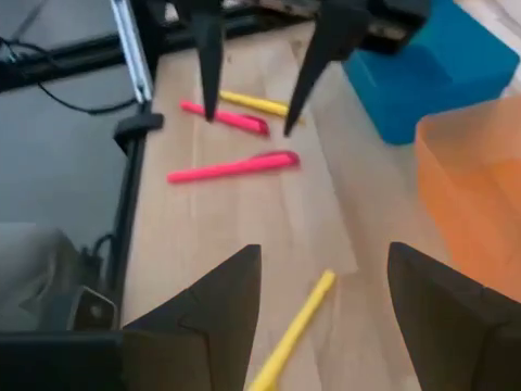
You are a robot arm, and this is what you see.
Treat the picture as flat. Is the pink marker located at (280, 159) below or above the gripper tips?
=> above
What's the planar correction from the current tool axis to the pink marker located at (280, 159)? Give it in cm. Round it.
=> 2 to the left, 3 down
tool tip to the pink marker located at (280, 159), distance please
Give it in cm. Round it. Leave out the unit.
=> 25
